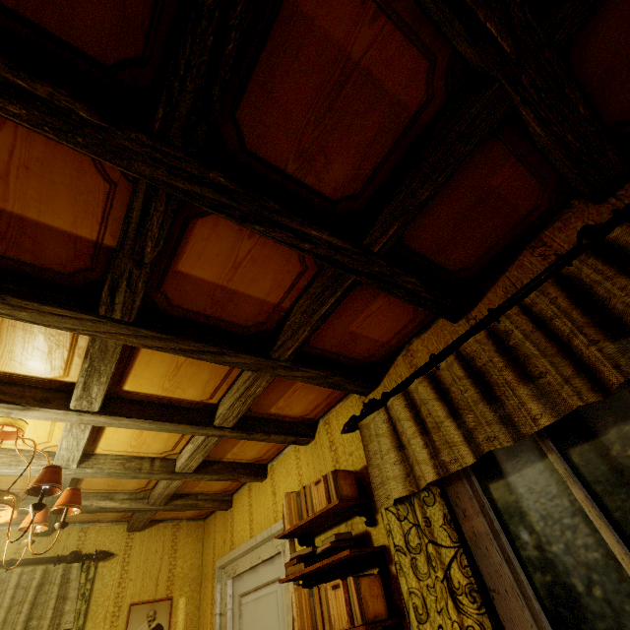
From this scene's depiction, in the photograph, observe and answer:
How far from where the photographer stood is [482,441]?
1.33m

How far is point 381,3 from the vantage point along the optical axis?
36.7 inches

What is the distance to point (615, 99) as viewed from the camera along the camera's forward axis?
125 centimetres

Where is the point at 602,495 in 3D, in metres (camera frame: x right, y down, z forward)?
(1.11, 0.70, 1.21)

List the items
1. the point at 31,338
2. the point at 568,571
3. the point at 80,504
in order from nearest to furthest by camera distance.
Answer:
the point at 568,571 < the point at 31,338 < the point at 80,504

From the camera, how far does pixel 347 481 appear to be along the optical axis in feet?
6.68

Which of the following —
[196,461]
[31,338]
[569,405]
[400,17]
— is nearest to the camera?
[400,17]

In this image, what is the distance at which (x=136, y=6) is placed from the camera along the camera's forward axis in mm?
849

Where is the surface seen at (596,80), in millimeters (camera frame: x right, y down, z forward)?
(1060, -886, 1188)

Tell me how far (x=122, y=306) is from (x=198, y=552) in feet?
12.7

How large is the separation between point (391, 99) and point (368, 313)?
1.08 metres

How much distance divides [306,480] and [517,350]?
1995 millimetres

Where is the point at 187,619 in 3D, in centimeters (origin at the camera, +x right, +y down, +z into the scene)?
(-137, 329, 340)

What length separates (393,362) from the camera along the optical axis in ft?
7.26

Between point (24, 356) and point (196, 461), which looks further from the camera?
point (196, 461)

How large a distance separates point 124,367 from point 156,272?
2.47 ft

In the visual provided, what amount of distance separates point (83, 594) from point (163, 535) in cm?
85

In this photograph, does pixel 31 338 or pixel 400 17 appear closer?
pixel 400 17

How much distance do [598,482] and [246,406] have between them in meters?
1.83

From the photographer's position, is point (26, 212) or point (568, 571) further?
point (568, 571)

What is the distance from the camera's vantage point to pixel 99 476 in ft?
8.14

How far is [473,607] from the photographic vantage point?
128cm

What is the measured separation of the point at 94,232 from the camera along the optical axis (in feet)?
4.12
